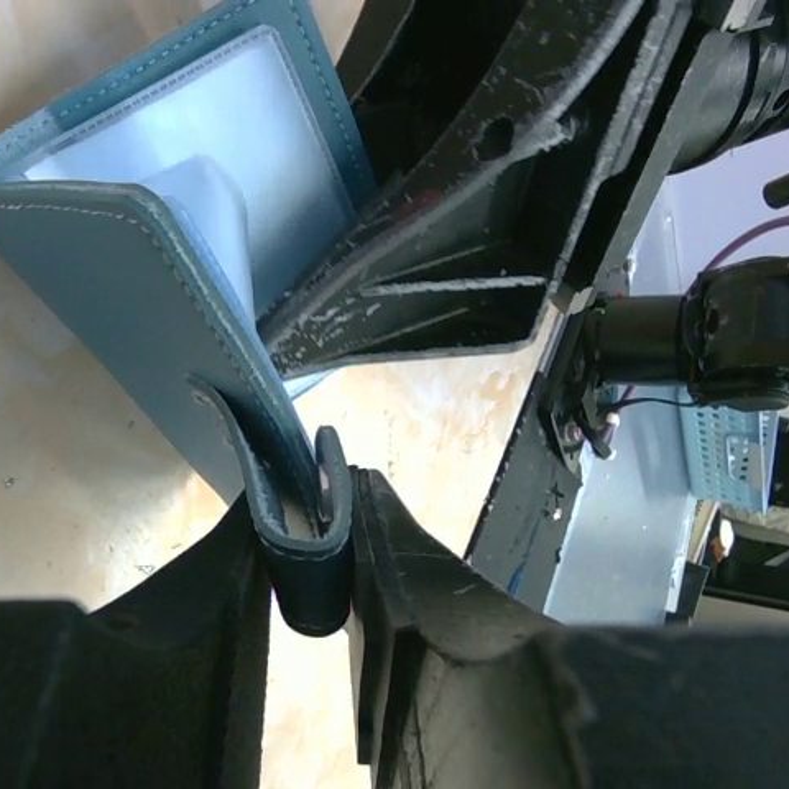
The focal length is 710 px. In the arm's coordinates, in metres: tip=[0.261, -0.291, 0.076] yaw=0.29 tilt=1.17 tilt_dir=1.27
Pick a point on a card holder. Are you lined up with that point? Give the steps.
Card holder: at (101, 239)
Going straight down, the gripper lands at: (128, 467)
Offset right in the image ≈ -0.048 m
Offset up in the image ≈ 0.045 m
Image right, in the arm's axes = (cos(yaw), sin(yaw)) = (cos(0.29), sin(0.29)) = (0.958, 0.286)
Image up, in the arm's axes = (-sin(yaw), cos(yaw)) = (-0.286, 0.958)
Move = offset right * image right + offset up * image up = -0.048 * (0.958, 0.286) + 0.045 * (-0.286, 0.958) = (-0.059, 0.029) m
New position = tip + move = (0.261, -0.291) + (-0.059, 0.029) = (0.202, -0.262) m
Length of the move = sqrt((-0.059)^2 + 0.029^2) = 0.066 m
Lined up (within 0.02 m)? 0.066 >= 0.02, so no
